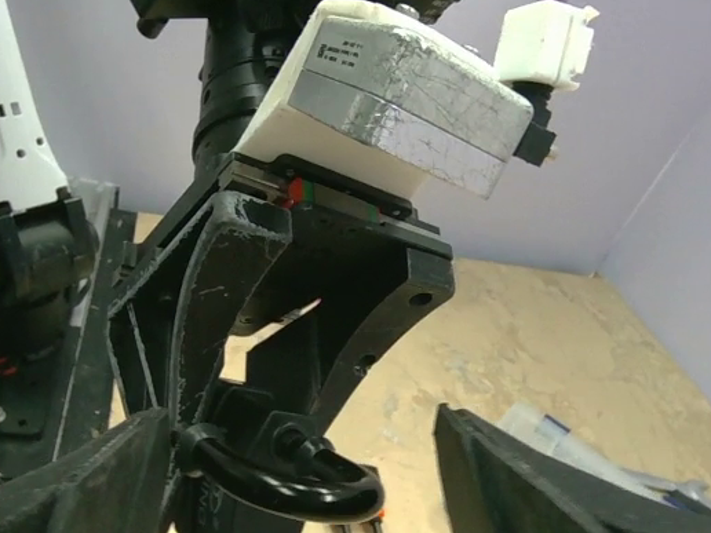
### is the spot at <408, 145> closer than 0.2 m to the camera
Yes.

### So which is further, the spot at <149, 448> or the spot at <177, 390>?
The spot at <177, 390>.

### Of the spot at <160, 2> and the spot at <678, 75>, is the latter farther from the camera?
Yes.

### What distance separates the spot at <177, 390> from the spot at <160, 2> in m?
About 0.148 m.

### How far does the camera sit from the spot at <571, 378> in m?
About 0.710 m.

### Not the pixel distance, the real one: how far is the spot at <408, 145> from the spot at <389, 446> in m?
About 0.453 m.

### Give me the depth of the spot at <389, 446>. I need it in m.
About 0.537 m.

